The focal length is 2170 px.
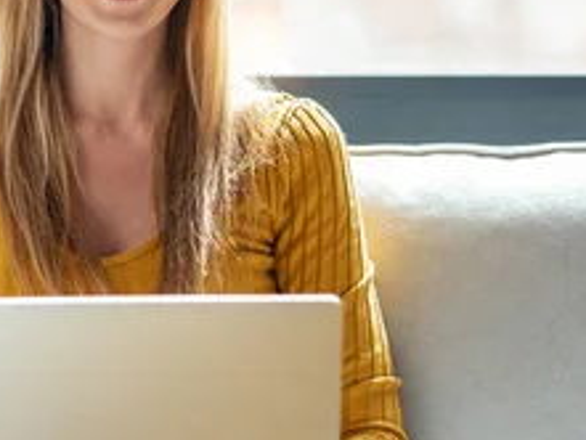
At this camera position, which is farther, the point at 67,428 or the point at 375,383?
the point at 375,383

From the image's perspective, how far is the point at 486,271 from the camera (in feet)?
7.46

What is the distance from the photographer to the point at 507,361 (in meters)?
2.23

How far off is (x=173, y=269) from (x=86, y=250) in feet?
0.33

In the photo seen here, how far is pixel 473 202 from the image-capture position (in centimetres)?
232

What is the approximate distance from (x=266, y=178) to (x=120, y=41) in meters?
0.24

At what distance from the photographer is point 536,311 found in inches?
88.8

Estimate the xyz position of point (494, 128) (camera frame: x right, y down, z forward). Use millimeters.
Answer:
(258, -117, 2828)

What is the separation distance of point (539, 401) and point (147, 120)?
1.72 ft

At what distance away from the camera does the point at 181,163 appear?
228 cm

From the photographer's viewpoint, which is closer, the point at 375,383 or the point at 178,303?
the point at 178,303

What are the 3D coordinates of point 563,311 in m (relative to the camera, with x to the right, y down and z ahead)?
(0.28, 0.09, 2.26)

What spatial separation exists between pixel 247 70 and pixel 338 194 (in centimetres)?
62

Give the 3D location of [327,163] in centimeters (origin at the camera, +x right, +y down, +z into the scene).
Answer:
(4, -6, 228)

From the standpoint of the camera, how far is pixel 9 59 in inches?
91.7

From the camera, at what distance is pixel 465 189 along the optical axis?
2.34m

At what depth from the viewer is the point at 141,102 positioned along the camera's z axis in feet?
7.81

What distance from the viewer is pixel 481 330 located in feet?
7.37

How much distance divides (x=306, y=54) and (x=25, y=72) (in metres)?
0.67

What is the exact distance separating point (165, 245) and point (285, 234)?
0.44 ft
